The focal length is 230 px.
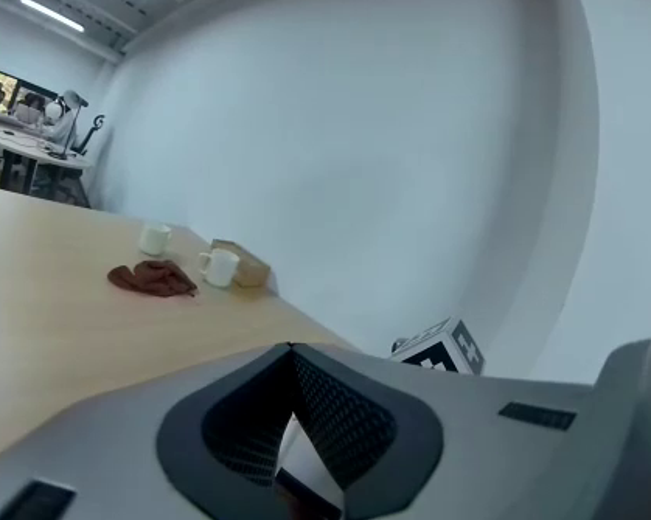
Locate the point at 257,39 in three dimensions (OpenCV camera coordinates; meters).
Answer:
(-0.371, -1.280, 0.967)

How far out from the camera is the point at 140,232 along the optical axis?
748 millimetres

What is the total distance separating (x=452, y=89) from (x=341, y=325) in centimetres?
87.0

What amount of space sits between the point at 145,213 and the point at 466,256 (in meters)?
1.82

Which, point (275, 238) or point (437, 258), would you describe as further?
point (275, 238)

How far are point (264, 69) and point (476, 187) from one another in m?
1.11

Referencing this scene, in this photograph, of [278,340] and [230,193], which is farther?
[230,193]

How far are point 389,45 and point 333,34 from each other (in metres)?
0.30

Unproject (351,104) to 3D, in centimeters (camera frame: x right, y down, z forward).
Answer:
(11.1, -57.0, 75.4)

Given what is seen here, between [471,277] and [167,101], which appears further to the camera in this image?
[167,101]

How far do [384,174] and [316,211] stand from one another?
0.27 meters

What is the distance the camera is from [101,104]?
225.1cm

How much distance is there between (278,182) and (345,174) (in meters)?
0.28

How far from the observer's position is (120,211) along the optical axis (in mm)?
1536

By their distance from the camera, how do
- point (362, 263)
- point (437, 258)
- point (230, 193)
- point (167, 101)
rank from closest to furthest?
point (437, 258) < point (362, 263) < point (230, 193) < point (167, 101)

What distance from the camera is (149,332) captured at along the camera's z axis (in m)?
0.38

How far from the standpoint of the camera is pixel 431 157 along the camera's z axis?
2.156 ft

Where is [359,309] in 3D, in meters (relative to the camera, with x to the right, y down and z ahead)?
(0.109, 0.159, 0.751)

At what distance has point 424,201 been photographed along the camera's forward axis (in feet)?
2.20

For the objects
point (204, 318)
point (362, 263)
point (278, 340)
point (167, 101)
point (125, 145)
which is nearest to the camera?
point (204, 318)

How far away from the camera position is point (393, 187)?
2.315 ft

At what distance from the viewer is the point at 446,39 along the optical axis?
1.964 feet

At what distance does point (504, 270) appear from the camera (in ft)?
1.92
